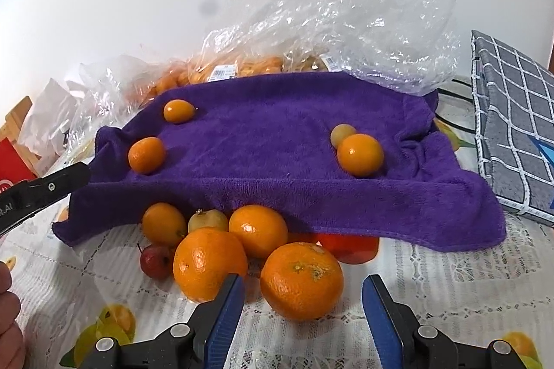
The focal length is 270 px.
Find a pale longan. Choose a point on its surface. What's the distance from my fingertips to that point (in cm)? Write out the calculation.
Where the fingertips would meet: pixel (304, 285), depth ~ 12.9 cm
Pale longan: pixel (343, 135), depth ~ 20.5 cm
Ahead = object depth - fingertip depth = 20.5 - 12.9 = 7.6 cm
Right of the fingertips ~ 3.2 cm
Down from the fingertips ~ -9.7 cm
Distance = sqrt(ahead**2 + right**2 + down**2) = sqrt(7.6**2 + 3.2**2 + (-9.7)**2) = 12.7 cm
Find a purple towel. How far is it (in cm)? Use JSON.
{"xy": [276, 143], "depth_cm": 24.3}
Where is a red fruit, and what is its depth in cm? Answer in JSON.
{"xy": [156, 262], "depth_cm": 14.7}
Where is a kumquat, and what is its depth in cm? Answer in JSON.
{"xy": [178, 111], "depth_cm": 29.0}
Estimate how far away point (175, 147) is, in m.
0.263
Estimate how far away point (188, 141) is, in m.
0.269
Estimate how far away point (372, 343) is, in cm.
12.2
